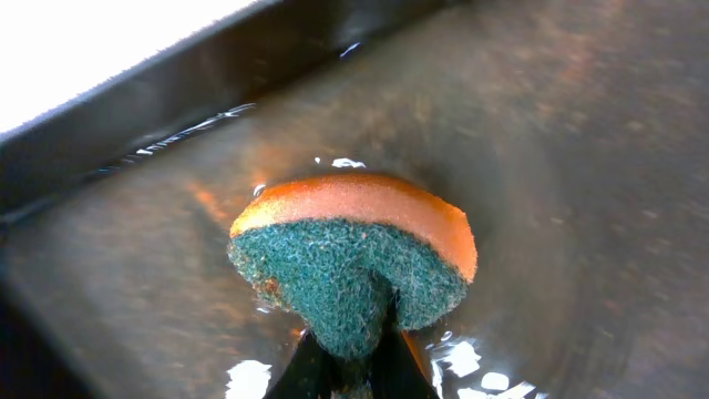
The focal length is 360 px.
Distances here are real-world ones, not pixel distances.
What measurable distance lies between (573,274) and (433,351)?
4.9cm

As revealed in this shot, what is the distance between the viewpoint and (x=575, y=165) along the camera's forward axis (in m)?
0.099

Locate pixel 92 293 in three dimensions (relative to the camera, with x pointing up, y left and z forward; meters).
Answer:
(-0.028, 0.080, 0.108)

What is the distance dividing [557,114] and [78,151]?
0.395 feet

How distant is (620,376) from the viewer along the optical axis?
119mm

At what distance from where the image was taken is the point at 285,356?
0.378 ft

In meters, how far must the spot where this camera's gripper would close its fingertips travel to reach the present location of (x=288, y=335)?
0.028

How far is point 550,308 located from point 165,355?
0.123m

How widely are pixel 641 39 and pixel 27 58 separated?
0.155 m

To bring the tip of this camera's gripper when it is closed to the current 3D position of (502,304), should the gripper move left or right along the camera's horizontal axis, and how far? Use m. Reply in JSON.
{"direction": "right", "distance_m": 0.046}

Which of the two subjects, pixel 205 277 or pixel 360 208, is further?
pixel 205 277

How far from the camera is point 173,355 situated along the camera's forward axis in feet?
0.377

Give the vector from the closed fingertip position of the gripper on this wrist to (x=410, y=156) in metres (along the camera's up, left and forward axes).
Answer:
(0.046, -0.016, 0.002)

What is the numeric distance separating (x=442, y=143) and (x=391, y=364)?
5.8cm

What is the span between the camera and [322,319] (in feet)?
0.255

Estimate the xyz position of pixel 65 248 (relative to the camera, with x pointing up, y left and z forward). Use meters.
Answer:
(-0.014, 0.085, 0.104)

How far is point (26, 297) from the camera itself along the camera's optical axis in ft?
0.354

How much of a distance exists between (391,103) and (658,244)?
90 millimetres

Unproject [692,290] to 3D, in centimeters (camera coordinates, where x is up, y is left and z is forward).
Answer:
(-2.8, -10.4, 11.0)

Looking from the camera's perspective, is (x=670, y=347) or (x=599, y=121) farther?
(x=670, y=347)

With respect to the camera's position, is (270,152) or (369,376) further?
(270,152)

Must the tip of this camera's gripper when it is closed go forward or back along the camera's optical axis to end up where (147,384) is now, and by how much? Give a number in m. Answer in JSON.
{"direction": "forward", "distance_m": 0.023}

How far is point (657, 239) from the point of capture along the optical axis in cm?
10.5

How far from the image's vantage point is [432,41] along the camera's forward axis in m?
0.090

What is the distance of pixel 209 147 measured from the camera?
9.6cm
